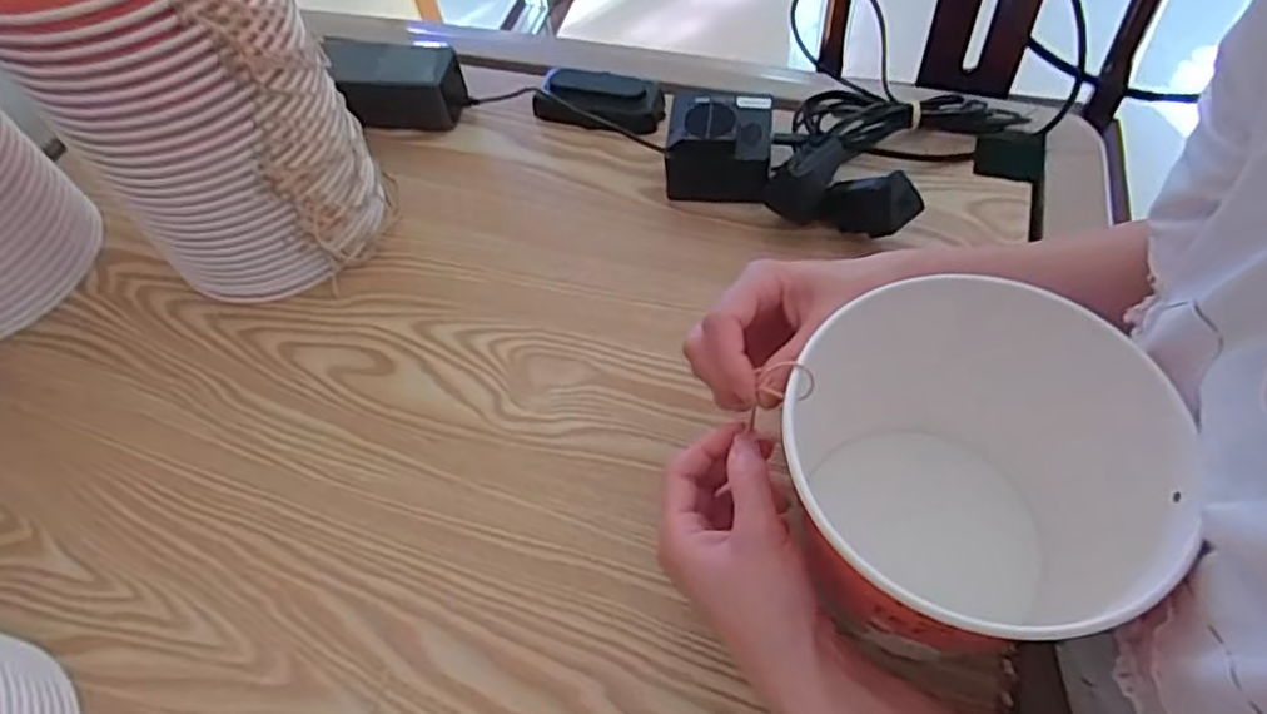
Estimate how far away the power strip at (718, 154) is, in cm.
57.4
